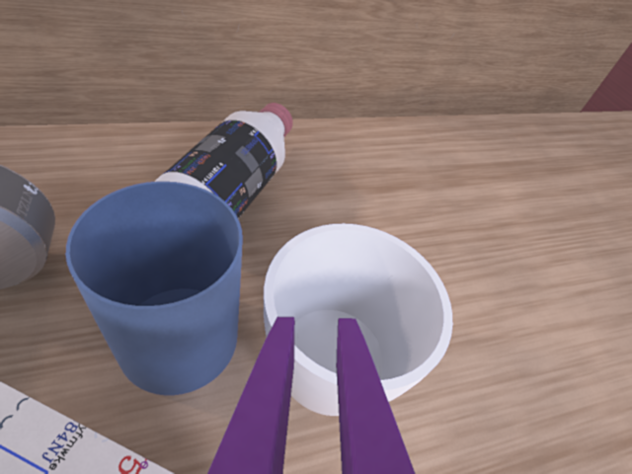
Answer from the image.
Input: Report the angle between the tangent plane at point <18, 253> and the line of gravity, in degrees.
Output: 0
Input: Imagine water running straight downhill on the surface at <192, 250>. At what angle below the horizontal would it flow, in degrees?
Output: 90
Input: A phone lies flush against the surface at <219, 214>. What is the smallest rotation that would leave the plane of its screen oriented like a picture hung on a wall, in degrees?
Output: 0
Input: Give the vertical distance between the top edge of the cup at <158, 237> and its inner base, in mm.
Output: 92
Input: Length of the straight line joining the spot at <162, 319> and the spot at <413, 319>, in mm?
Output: 135
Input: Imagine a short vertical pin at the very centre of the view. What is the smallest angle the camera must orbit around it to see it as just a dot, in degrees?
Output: 41
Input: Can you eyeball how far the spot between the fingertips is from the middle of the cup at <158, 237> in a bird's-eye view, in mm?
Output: 86
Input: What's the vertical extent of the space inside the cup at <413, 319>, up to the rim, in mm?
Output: 68
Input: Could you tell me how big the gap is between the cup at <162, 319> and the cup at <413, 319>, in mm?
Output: 12
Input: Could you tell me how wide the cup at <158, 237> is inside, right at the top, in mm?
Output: 68
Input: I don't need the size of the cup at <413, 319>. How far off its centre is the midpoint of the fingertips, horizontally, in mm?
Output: 58
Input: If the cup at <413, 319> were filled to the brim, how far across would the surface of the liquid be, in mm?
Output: 84
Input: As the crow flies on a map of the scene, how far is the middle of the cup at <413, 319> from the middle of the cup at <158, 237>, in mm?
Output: 94
